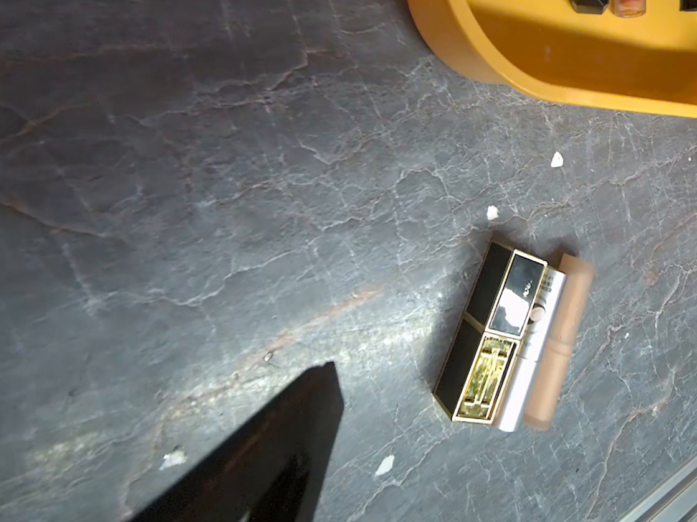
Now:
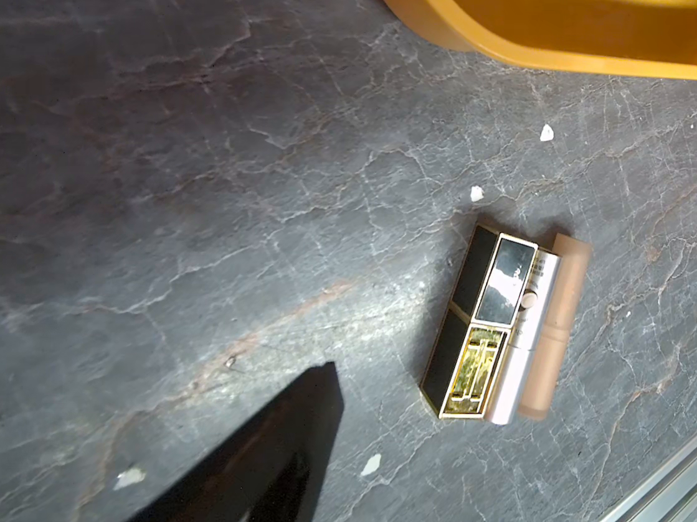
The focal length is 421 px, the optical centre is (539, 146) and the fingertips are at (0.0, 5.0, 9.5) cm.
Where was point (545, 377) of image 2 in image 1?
[549, 389]
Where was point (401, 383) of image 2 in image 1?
[416, 387]
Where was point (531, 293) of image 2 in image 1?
[540, 307]
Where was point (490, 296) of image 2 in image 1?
[503, 308]
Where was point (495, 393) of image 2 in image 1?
[503, 401]
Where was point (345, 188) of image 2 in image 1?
[378, 202]
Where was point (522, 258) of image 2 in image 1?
[532, 274]
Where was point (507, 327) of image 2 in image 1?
[516, 338]
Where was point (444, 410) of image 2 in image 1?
[457, 413]
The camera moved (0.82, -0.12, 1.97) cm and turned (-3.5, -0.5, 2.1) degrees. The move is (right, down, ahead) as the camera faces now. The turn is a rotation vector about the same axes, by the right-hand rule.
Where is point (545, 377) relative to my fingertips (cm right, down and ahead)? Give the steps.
Match in image 1: (549, 389)
Lens distortion: small
Without the rotation = (549, 389) rotated by (3.5, 0.5, -2.1) degrees = (560, 355)
Shift in y = 355 - 377 = -22 px
Pixels from centre = 355 - 146 = 209 px
Depth = (focal length * move down - pixels from centre * move ahead) / shift = (421 * (-0.12) - 209 * 1.97) / (-22) = (-50.52 - 411.73) / (-22) = -462.25 / (-22) = 21.0 cm
Right of the camera ≈ 0.3 cm
Down from the camera ≈ 10.8 cm
From the fingertips = (right, down, depth) - fingertips = (0.3, 10.8, 21.0) - (0.0, 5.0, 9.5) = (0.3, 5.8, 11.5) cm
Between the fingers? no
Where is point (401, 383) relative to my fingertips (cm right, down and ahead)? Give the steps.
Match in image 1: (416, 387)
Lens distortion: small
Without the rotation = (416, 387) rotated by (3.5, 0.5, -2.1) degrees = (432, 358)
Shift in x = 432 - 401 = 31 px
Pixels from centre = 432 - 539 = -107 px
Depth = (focal length * move right - pixels from centre * move ahead) / shift = (421 * 0.82 - (-107) * 1.97) / 31 = (345.22 - (-210.79)) / 31 = 556.01 / 31 = 17.9 cm
Right of the camera ≈ -5.9 cm
Down from the camera ≈ 9.5 cm
From the fingertips = (right, down, depth) - fingertips = (-5.9, 9.5, 17.9) - (0.0, 5.0, 9.5) = (-5.9, 4.5, 8.4) cm
Between the fingers? no
